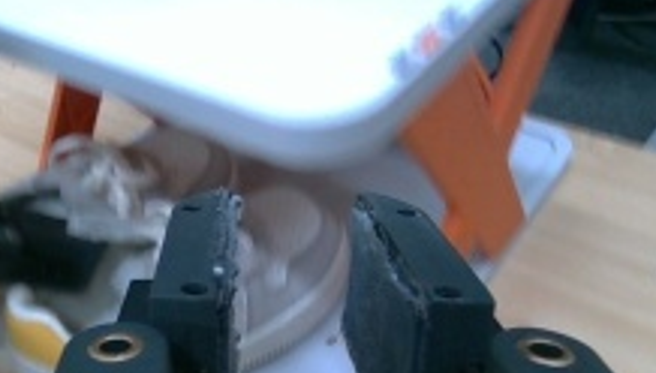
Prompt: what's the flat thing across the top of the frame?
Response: A white panel with rounded corners

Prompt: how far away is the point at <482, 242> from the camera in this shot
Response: 30.0 cm

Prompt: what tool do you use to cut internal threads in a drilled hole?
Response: A tap

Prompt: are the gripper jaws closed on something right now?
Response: No, they're open.

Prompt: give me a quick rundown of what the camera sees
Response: Two dark gripper fingers point toward a white panel with orange supports. Beneath the panel are beige rounded items, with some dark, white and yellow things off to the left. It all sits on a light wood-look surface, and the image is fairly blurry.

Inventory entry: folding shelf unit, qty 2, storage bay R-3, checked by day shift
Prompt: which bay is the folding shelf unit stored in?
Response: R-3

